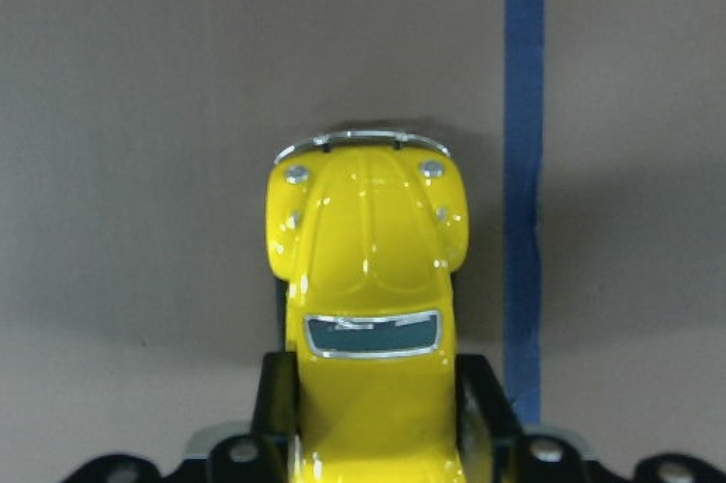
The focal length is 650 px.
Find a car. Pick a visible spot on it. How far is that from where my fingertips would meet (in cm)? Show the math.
Where the fingertips would meet: pixel (373, 394), depth ~ 16.0 cm
Car: pixel (370, 242), depth ~ 14.4 cm
Ahead = object depth - fingertip depth = 14.4 - 16.0 = -1.6 cm
Right of the fingertips ~ -0.2 cm
Down from the fingertips ~ -3.9 cm
Distance = sqrt(ahead**2 + right**2 + down**2) = sqrt((-1.6)**2 + (-0.2)**2 + (-3.9)**2) = 4.2 cm
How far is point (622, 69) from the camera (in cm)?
16.7
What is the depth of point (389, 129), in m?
0.168
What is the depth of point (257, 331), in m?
0.176
